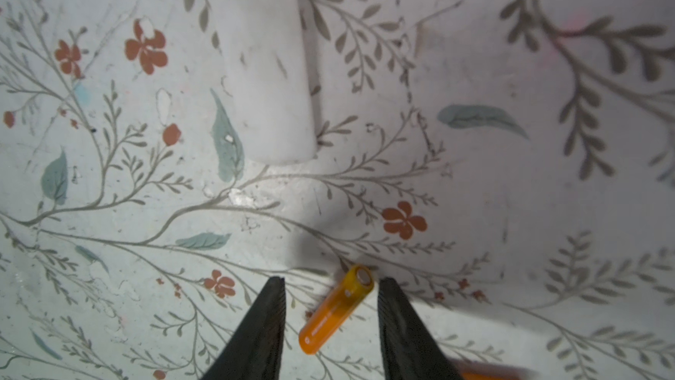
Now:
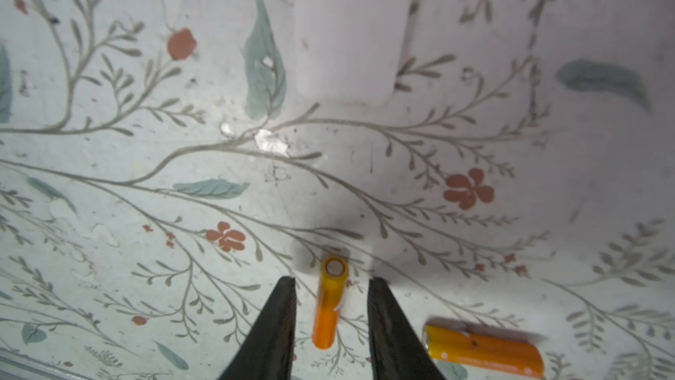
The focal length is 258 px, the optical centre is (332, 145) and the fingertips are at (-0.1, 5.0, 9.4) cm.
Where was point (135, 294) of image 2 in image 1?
[154, 346]
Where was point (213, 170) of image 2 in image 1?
[203, 225]
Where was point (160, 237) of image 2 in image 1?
[170, 289]
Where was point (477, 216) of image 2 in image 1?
[419, 244]
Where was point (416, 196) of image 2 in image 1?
[362, 231]
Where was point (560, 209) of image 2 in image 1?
[490, 231]
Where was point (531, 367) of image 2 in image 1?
out of view
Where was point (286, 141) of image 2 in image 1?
[251, 196]
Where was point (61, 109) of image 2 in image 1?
[97, 190]
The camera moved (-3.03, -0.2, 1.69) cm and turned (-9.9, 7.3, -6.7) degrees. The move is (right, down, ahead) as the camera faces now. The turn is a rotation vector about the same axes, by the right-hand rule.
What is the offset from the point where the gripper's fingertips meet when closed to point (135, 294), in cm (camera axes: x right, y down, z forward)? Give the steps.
Match in image 1: (154, 346)
Lens distortion: small
With the camera's turn undone = (154, 346) rotated by (9.9, -7.3, 6.7) degrees = (104, 276)
Parallax in x = 104 - 135 = -31 px
Pixels from centre = 104 - 332 = -228 px
Depth = (focal length * move right - pixels from centre * move ahead) / parallax = (258 * (-3.03) - (-228) * 1.69) / (-31) = (-781.74 - (-385.32)) / (-31) = -396.42 / (-31) = 12.8 cm
Right of the camera ~ -9.9 cm
Down from the camera ~ 7.0 cm
Offset = (right, down, depth) - fingertips = (-9.9, 7.0, 12.8) - (-0.1, 5.0, 9.4) = (-9.8, 2.0, 3.4) cm
Between the fingers? no
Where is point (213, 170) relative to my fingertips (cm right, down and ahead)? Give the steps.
Match in image 1: (203, 225)
Lens distortion: small
With the camera's turn undone = (203, 225) rotated by (9.9, -7.3, 6.7) degrees = (158, 164)
Parallax in x = 158 - 213 = -55 px
Pixels from centre = 158 - 332 = -174 px
Depth = (focal length * move right - pixels from centre * move ahead) / parallax = (258 * (-3.03) - (-174) * 1.69) / (-55) = (-781.74 - (-294.06)) / (-55) = -487.68 / (-55) = 8.9 cm
Right of the camera = (x - centre x) * depth / focal length = (213 - 332) * 8.9 / 258 = -4.1 cm
Down from the camera = (y - centre y) * depth / focal length = (170 - 145) * 8.9 / 258 = 0.9 cm
Offset = (right, down, depth) - fingertips = (-4.1, 0.9, 8.9) - (-0.1, 5.0, 9.4) = (-4.0, -4.1, -0.5) cm
Between the fingers? no
